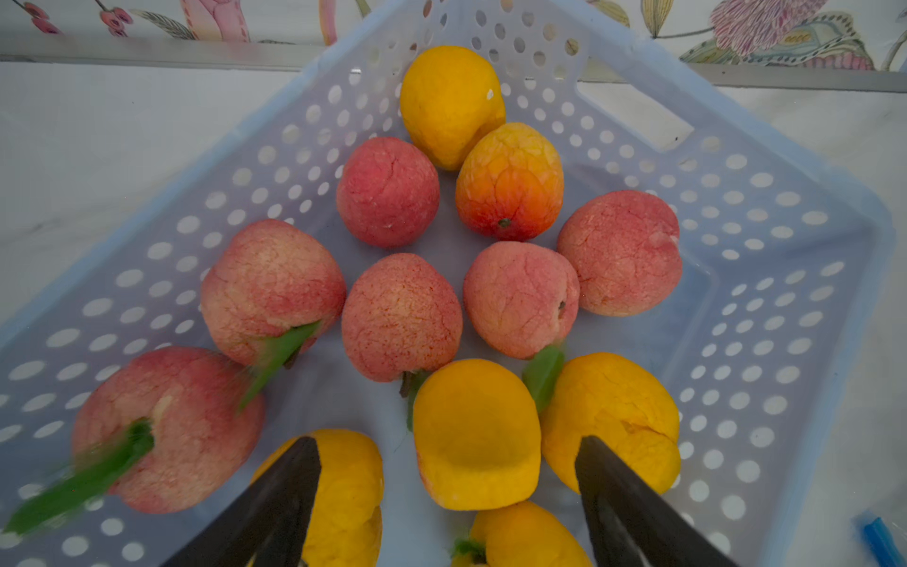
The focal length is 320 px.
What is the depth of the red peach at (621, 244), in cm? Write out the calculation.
Physical size ≈ 6.1 cm
Edge pixels: (602, 195), (647, 309)
Apparent size = √((647 − 602)² + (309 − 195)²) = 123 px
Depth = focal length × physical size / apparent size = 320 × 6.1 / 123 = 15.9 cm
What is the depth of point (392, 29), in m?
0.165
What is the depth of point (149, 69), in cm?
23.7
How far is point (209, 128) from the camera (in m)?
0.227
